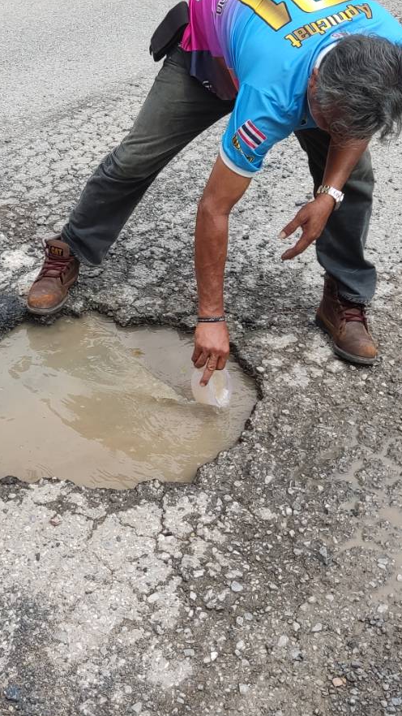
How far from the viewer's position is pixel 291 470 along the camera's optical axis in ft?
8.80

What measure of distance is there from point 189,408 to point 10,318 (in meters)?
0.69

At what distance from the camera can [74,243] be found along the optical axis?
3296mm

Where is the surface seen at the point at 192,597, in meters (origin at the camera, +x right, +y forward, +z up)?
(-0.02, 2.31, -0.51)

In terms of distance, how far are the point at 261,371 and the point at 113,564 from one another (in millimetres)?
890

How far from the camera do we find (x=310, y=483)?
2.65m

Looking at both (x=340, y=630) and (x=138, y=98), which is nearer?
(x=340, y=630)

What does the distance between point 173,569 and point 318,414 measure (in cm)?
72

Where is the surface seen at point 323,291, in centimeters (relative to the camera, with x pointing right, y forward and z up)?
(39, 334, 21)

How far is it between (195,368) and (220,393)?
0.33ft

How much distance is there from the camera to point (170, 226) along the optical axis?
12.4ft

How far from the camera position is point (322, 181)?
2.67 m

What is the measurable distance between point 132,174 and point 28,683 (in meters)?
1.59

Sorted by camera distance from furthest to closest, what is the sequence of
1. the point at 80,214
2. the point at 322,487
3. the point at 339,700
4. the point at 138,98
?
1. the point at 138,98
2. the point at 80,214
3. the point at 322,487
4. the point at 339,700

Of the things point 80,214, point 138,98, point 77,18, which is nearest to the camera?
point 80,214

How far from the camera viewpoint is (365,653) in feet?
7.31

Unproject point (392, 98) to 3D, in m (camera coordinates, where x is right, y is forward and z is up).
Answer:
(0.43, 2.28, 0.58)

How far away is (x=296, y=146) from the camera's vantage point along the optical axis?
15.0 ft

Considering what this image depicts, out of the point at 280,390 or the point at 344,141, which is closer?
the point at 344,141

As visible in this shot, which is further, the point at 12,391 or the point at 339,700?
the point at 12,391

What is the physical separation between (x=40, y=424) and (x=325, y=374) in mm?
835

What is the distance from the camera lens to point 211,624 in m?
2.25

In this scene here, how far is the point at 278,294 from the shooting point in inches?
136
